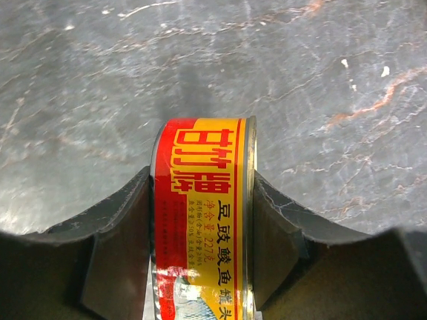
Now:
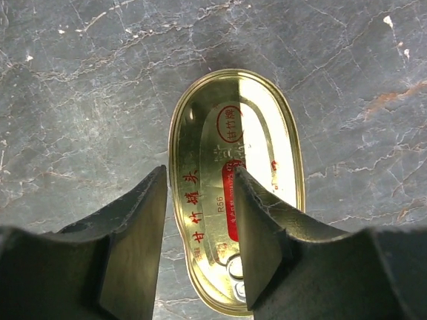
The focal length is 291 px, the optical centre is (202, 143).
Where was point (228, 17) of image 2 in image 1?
[242, 34]
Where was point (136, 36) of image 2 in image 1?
[168, 31]
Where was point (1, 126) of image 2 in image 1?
[22, 84]
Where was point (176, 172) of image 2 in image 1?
moved
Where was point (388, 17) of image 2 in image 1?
[344, 60]
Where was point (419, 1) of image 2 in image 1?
[363, 54]
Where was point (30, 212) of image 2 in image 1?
[29, 176]
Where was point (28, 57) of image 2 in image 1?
[68, 26]
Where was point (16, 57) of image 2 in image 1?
[56, 24]
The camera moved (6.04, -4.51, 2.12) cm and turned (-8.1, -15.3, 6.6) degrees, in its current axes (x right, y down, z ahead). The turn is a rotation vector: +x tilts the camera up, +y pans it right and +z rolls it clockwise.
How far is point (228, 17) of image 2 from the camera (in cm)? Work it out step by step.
In image 1: (242, 34)
Lens distortion: small
Without the rotation = (242, 34) rotated by (8.1, 15.3, -6.6) degrees = (314, -36)
Disparity in x = 314 - 228 = 86 px
Pixels from centre = 314 - 202 = 112 px
Depth = (focal length * move right - pixels from centre * move ahead) / disparity = (291 * 6.04 - 112 * 2.12) / 86 = (1757.64 - 237.44) / 86 = 1520.2 / 86 = 17.7 cm
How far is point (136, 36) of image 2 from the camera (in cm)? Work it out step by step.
In image 1: (168, 31)
Lens distortion: small
Without the rotation = (168, 31) rotated by (8.1, 15.3, -6.6) degrees = (230, -19)
Disparity in x = 230 - 136 = 94 px
Pixels from centre = 230 - 202 = 28 px
Depth = (focal length * move right - pixels from centre * move ahead) / disparity = (291 * 6.04 - 28 * 2.12) / 94 = (1757.64 - 59.36) / 94 = 1698.28 / 94 = 18.1 cm
